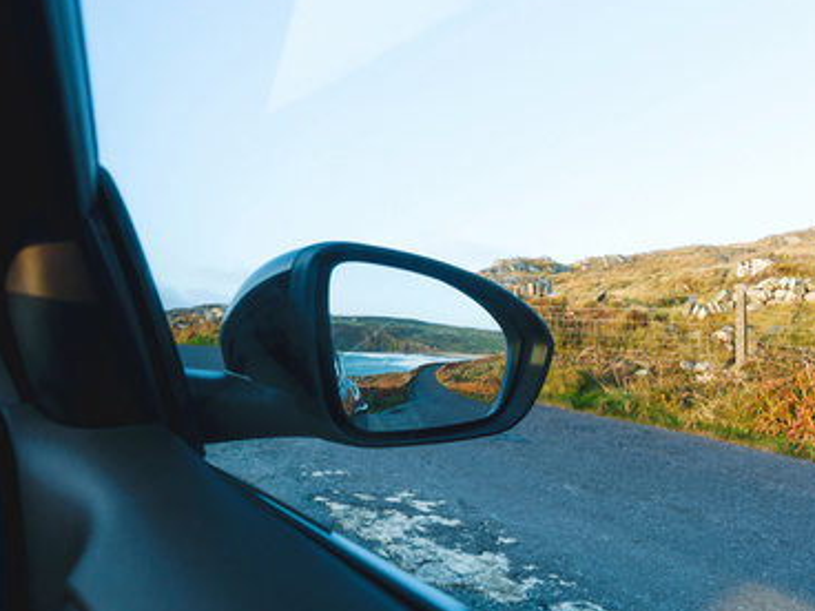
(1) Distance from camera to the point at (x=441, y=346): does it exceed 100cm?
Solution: No.
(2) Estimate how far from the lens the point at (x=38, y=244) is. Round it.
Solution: 42cm.
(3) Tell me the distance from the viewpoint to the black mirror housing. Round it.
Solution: 46cm.
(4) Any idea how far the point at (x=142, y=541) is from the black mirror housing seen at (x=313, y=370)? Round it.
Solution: 15cm.
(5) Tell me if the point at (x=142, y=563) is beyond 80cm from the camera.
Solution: No.
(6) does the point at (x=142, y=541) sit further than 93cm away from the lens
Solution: No.
